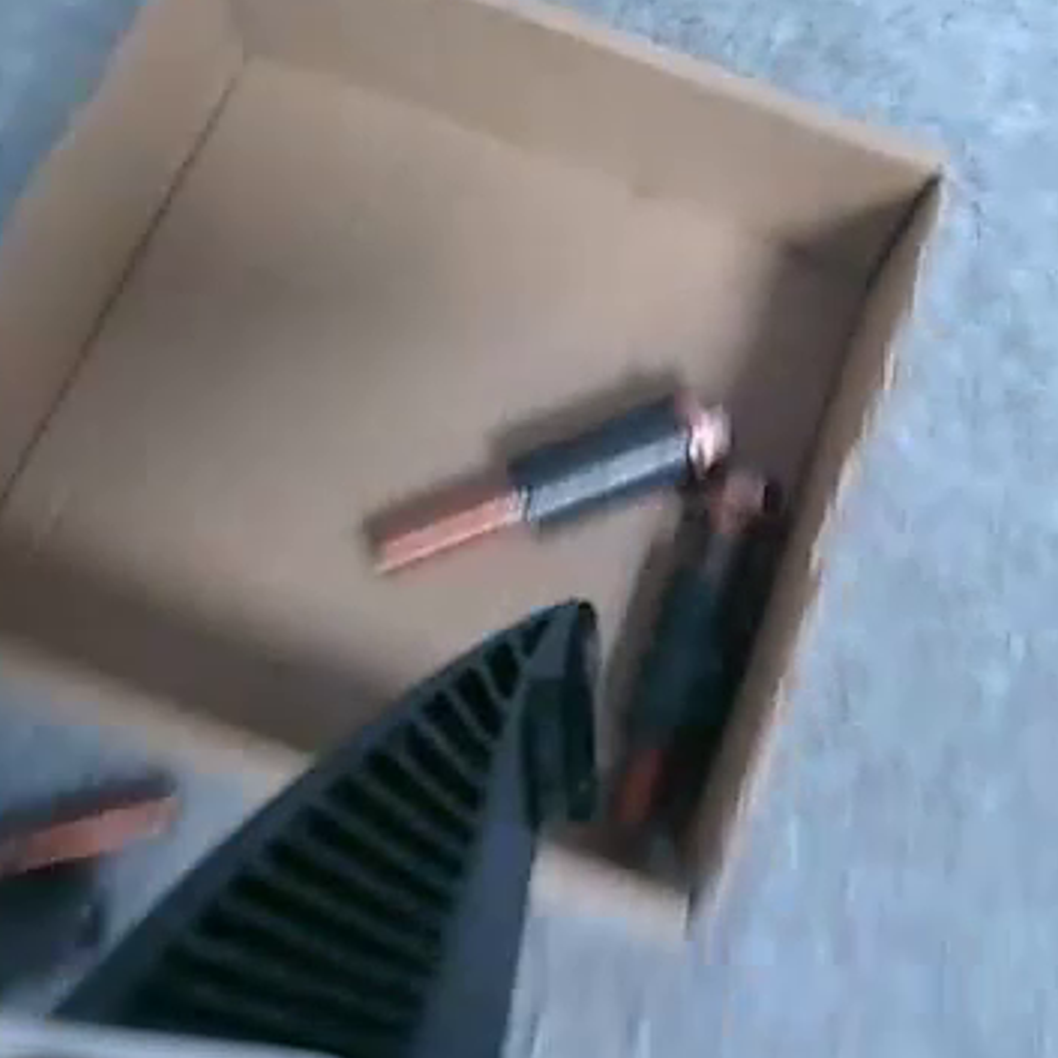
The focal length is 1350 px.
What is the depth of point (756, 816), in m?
0.266
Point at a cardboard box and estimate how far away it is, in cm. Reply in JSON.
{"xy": [370, 211], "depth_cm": 29.3}
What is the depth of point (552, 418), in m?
0.284
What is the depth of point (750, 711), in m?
0.238
